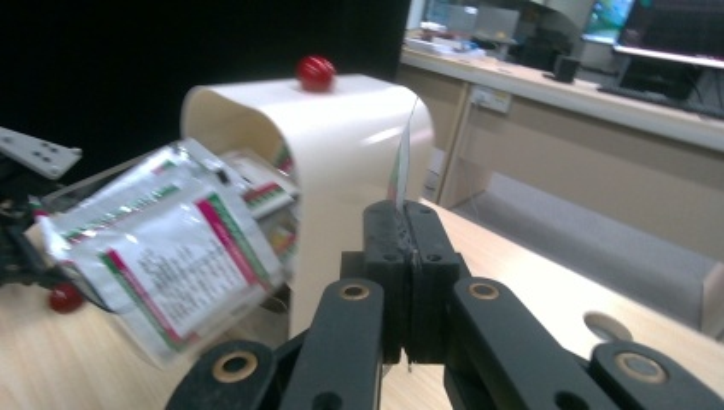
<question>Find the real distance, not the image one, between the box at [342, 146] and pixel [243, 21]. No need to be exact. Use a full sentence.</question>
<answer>As the crow flies, the box at [342, 146] to pixel [243, 21] is 83 cm.</answer>
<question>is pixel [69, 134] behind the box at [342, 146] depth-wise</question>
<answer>yes</answer>
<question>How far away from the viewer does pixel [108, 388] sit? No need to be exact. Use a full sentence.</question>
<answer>The photo places pixel [108, 388] at a depth of 27 cm.</answer>
